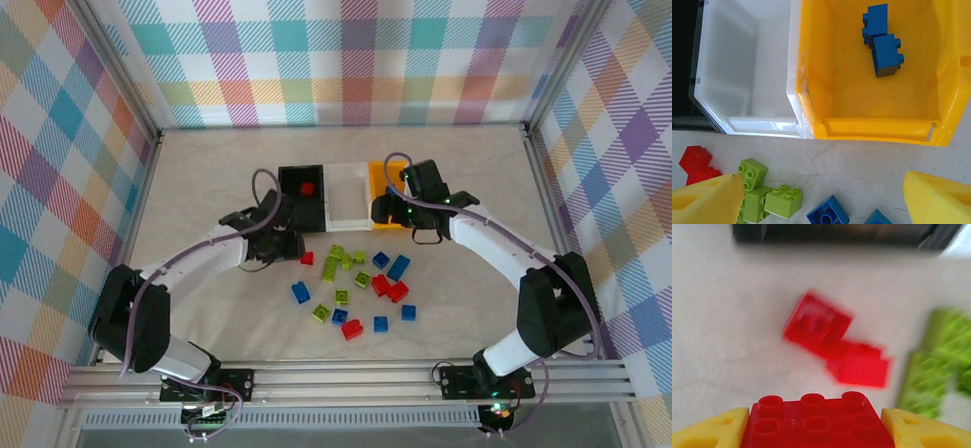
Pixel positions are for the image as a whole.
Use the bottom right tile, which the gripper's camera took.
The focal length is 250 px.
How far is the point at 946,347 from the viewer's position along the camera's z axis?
0.17m

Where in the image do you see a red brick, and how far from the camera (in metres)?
[816,436], 0.077 metres

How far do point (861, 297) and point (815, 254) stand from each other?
0.04m

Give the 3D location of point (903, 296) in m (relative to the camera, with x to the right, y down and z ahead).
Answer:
(0.058, -0.028, 0.178)

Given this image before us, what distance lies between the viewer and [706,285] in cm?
14.9

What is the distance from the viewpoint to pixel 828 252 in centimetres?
16.3

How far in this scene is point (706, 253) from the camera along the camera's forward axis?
0.481ft

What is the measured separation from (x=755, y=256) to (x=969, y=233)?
0.407 feet

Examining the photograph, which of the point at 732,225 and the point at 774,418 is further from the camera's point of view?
the point at 732,225

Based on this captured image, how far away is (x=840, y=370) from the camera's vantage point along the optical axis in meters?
0.14

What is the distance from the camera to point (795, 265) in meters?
0.16

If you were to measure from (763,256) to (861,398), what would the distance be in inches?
4.17

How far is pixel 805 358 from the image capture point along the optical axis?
6.63 inches

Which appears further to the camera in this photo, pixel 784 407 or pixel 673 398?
pixel 673 398

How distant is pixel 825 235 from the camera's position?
0.13m

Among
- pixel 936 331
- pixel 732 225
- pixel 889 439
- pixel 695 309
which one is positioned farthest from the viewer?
pixel 936 331

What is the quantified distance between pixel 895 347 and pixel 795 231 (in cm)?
10.6

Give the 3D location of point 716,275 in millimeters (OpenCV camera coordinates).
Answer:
(-64, -37, 149)
